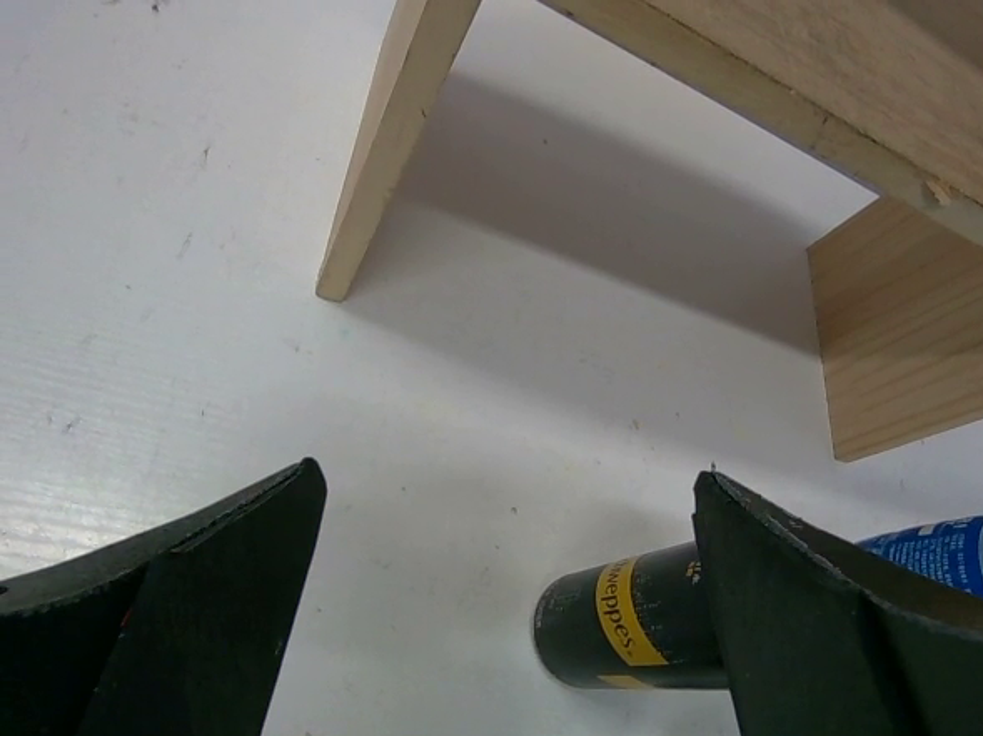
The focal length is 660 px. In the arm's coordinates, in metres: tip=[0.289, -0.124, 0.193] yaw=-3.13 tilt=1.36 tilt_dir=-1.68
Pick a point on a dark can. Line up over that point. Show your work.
Dark can: at (625, 625)
Spot straight below the gripper: (326, 594)
Gap right in the image ≈ 0.100 m
Gap up in the image ≈ -0.015 m
Image right, in the arm's axes = (cos(yaw), sin(yaw)) = (cos(-3.13), sin(-3.13)) = (-1.000, -0.012)
Image up, in the arm's axes = (-sin(yaw), cos(yaw)) = (0.012, -1.000)
Move = gap right × image right + gap up × image up = 0.100 × (-1.000, -0.012) + (-0.015) × (0.012, -1.000) = (-0.100, 0.014) m
New position = tip + move = (0.289, -0.124) + (-0.100, 0.014) = (0.189, -0.110) m
Distance to move = √((-0.100)² + 0.014²) = 0.101 m
Lined up before the move (within 0.02 m)? 0.101 ≥ 0.02, so no
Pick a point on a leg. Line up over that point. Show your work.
Leg: at (428, 29)
Spot straight below the gripper: (326, 594)
Gap right in the image ≈ -0.030 m (measured in the arm's xy plane; from this camera angle, the point appears right of the landing spot)
Gap up in the image ≈ 0.143 m
Image right, in the arm's axes = (cos(yaw), sin(yaw)) = (cos(-3.13), sin(-3.13)) = (-1.000, -0.012)
Image up, in the arm's axes = (-sin(yaw), cos(yaw)) = (0.012, -1.000)
Move = gap right × image right + gap up × image up = -0.030 × (-1.000, -0.012) + 0.143 × (0.012, -1.000) = (0.032, -0.143) m
New position = tip + move = (0.289, -0.124) + (0.032, -0.143) = (0.321, -0.267) m
Distance to move = √(0.032² + (-0.143)²) = 0.147 m
Lined up before the move (within 0.02 m)? 0.147 ≥ 0.02, so no
